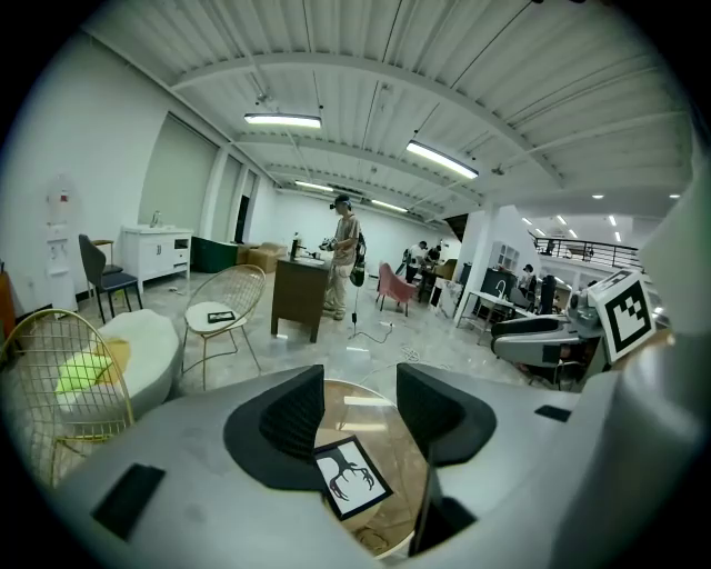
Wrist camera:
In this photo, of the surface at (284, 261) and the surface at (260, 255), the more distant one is the surface at (260, 255).
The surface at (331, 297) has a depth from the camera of 7.2 ft.
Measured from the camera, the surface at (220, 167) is 7.8 ft away.
